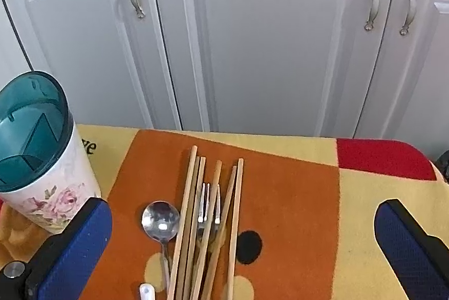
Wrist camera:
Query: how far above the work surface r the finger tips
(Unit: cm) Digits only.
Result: 18.4
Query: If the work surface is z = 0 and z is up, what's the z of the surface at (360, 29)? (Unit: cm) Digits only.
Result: 2.1
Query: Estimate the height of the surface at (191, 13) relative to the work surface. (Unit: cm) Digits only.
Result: 3.2
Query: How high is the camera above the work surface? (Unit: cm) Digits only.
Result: 30.1
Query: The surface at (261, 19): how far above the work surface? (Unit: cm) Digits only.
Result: 2.3
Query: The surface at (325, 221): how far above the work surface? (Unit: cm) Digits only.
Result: 0.0
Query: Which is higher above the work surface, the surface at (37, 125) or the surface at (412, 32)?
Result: surface at (37, 125)
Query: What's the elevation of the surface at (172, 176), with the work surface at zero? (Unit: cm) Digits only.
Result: 0.0
